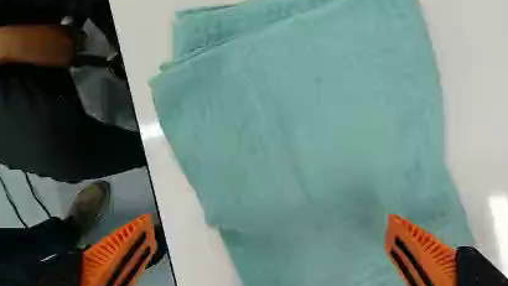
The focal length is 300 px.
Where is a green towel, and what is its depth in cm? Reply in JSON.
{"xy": [310, 133], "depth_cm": 19.7}
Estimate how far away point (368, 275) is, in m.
0.20
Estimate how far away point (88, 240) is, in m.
1.14
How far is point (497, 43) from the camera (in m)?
0.19
